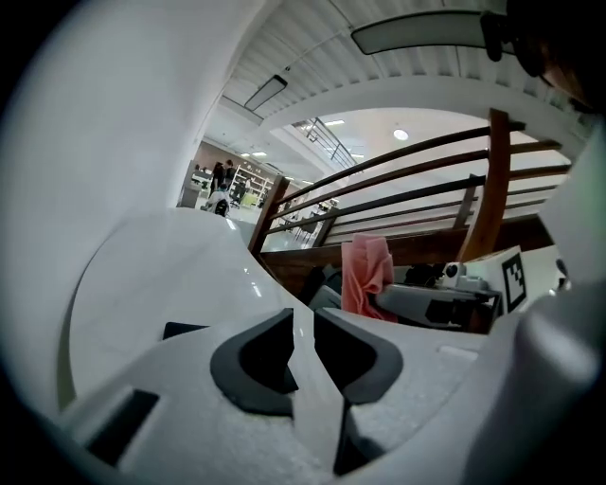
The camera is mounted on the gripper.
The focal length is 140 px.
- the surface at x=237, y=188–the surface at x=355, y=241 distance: 6.09 metres.
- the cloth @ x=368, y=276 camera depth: 0.12 metres.
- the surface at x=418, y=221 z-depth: 1.76 metres.
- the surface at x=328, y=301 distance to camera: 1.02 metres.
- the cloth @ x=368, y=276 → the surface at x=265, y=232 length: 1.90 metres.
